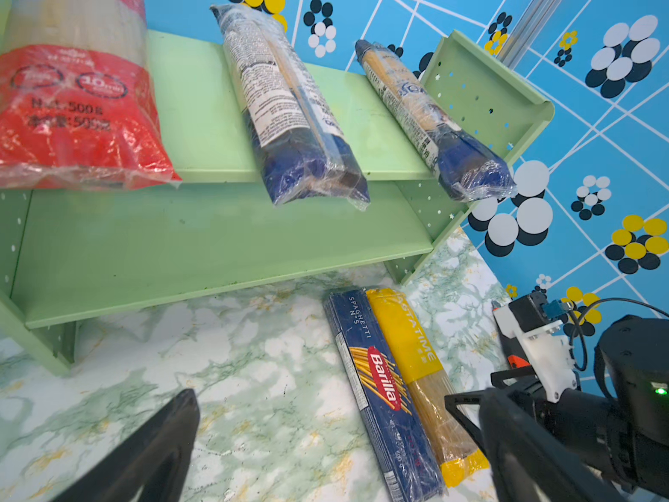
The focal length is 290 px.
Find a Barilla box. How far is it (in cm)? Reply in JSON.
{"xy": [409, 467], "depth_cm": 33.9}
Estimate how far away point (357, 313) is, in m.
0.455
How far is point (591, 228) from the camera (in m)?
0.575
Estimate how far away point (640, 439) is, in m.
0.218
